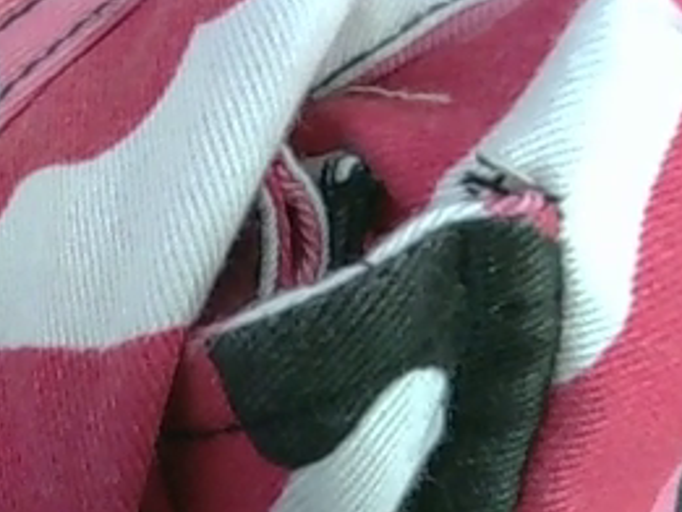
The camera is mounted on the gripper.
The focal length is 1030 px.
- the spot at <218, 53> depth (from camera) (centimetres): 9
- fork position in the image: fork not found
- the pink camouflage cloth @ <147, 265> z distance from camera (centimetres): 8
